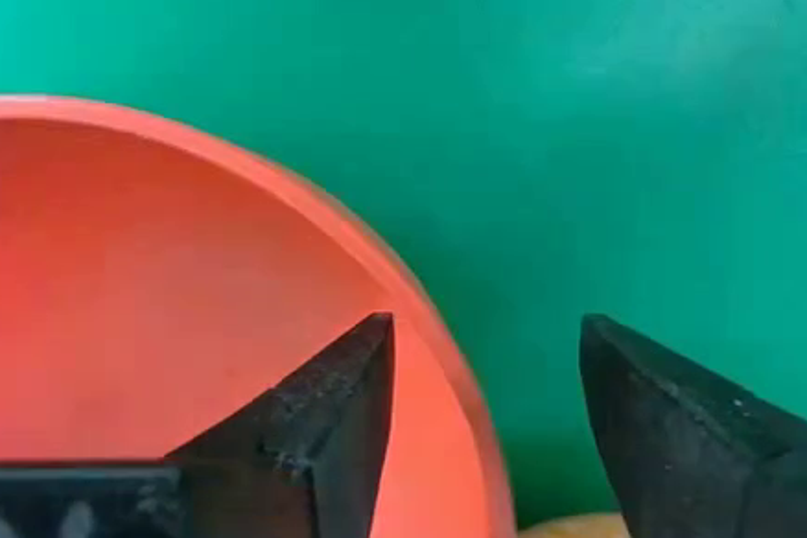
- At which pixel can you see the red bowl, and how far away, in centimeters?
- (80,321), 15 centimetres
